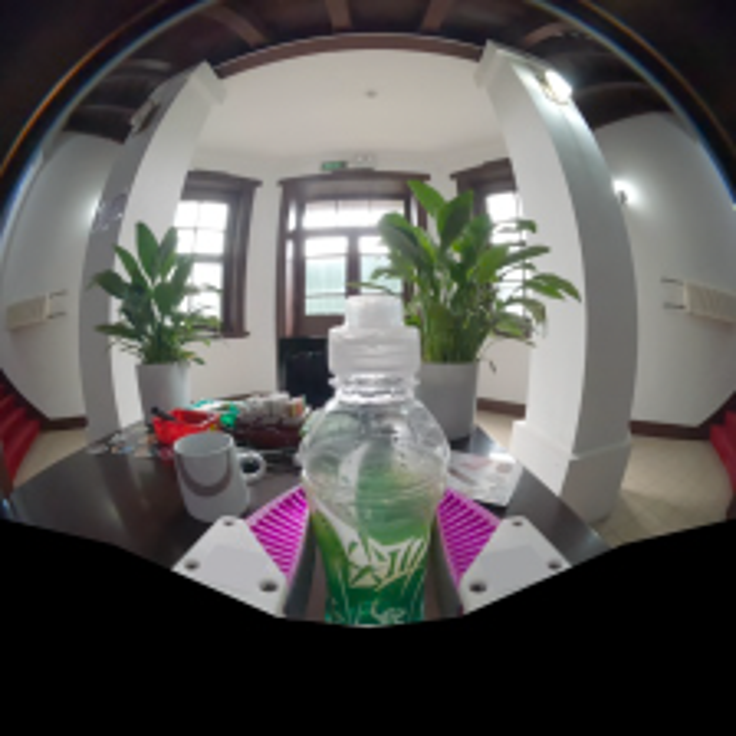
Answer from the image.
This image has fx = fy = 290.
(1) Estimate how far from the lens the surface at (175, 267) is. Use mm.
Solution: 534 millimeters
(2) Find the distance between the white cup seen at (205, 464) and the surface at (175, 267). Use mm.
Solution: 526 millimeters
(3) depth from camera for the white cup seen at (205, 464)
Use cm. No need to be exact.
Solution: 25 centimeters
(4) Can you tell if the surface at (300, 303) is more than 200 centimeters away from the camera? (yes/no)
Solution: yes
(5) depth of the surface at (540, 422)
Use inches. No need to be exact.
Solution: 45 inches
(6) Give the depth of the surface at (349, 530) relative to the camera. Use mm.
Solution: 88 millimeters
